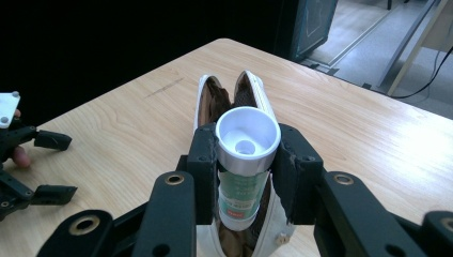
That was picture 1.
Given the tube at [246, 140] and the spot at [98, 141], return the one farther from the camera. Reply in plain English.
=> The spot at [98, 141] is further away.
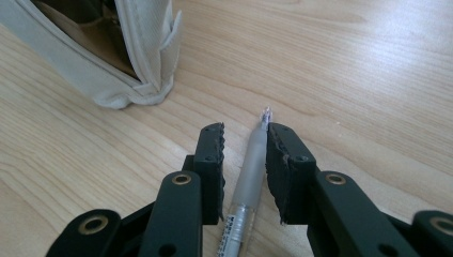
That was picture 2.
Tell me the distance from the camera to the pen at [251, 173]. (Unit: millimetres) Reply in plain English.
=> Somewhere near 108 mm.
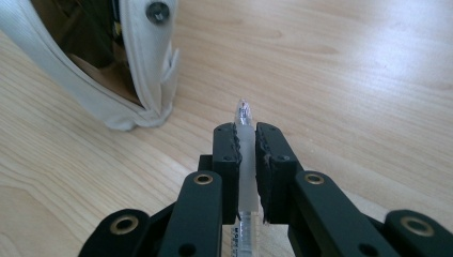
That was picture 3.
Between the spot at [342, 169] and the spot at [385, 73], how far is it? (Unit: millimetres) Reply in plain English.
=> Just about 95 mm.
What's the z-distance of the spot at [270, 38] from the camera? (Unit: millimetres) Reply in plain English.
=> It's 209 mm away.
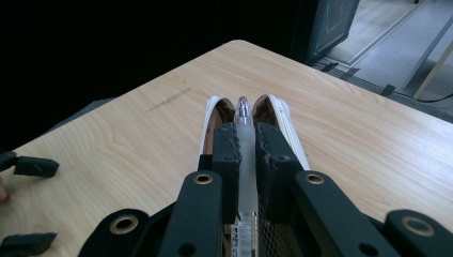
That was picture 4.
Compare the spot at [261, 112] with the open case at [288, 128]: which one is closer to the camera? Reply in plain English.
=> The open case at [288, 128] is closest.
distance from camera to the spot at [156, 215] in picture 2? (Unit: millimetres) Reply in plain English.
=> Maybe 55 mm.
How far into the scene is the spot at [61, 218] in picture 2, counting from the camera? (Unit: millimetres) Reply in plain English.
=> Approximately 111 mm.
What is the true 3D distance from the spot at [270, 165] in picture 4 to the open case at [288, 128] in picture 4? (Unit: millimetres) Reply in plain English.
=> Around 111 mm, point to point.
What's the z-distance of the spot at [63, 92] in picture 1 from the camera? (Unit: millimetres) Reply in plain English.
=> Around 871 mm.
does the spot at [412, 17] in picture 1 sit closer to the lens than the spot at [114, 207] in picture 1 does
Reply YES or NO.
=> NO
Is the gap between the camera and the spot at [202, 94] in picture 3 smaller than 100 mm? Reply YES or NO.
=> NO
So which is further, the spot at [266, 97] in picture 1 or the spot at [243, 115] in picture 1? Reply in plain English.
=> The spot at [266, 97] in picture 1 is more distant.
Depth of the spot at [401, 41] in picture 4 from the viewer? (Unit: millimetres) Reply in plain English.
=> 1792 mm.
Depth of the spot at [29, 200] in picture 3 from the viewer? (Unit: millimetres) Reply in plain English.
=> Its depth is about 141 mm.
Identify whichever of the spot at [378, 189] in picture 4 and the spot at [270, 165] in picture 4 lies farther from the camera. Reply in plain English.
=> The spot at [378, 189] in picture 4 is more distant.
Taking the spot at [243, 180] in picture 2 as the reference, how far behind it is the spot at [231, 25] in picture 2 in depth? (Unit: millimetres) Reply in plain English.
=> Just about 63 mm.
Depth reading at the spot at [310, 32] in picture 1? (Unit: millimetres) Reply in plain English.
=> Close to 1602 mm.
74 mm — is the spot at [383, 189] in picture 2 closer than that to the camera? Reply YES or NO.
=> NO
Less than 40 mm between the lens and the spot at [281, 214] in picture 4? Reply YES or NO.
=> NO
